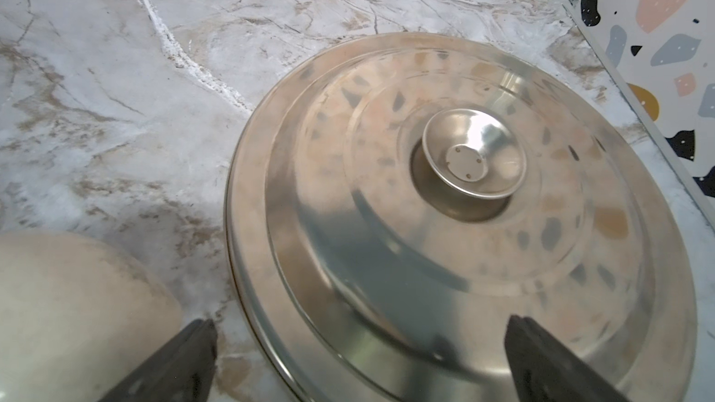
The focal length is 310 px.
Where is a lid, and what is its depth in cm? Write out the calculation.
Position in the image: (441, 199)
Edges: (229, 248), (672, 218)
Span in pixels = sqrt((672 - 229)^2 + (248 - 218)^2) = 444 px
True span: about 23.9 cm
Distance from the camera = focal length * true span / span in pixels = 310 * 23.9 / 444 = 16.7 cm
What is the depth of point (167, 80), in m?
0.204
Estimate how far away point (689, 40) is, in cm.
26.9
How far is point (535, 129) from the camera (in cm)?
18.7
